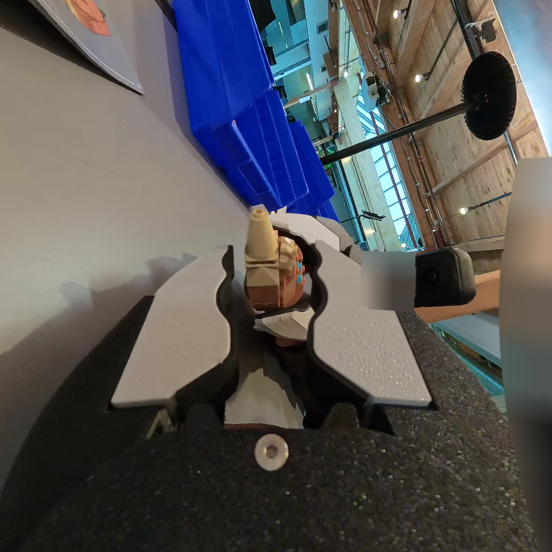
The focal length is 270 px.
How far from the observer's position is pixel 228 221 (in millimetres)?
345

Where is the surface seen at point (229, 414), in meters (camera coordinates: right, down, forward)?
(-0.036, 0.107, 0.219)

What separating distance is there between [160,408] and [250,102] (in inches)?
11.82

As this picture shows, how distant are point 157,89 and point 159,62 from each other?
0.169ft

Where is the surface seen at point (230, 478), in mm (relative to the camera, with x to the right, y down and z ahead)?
(-8, 34, 48)

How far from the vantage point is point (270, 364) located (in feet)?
1.12

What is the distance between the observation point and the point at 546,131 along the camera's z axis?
1717mm

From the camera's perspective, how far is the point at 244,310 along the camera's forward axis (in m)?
0.31

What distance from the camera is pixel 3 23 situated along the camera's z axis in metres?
0.12

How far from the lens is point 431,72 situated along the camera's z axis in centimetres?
435.0

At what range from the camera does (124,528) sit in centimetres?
4.3

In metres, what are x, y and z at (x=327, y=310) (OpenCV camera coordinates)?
(0.016, 0.011, 0.087)

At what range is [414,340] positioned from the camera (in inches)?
3.06

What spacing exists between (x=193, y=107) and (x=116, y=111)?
0.503 ft

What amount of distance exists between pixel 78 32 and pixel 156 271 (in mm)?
149

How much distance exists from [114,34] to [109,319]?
0.23 meters

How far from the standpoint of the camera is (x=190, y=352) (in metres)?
0.07
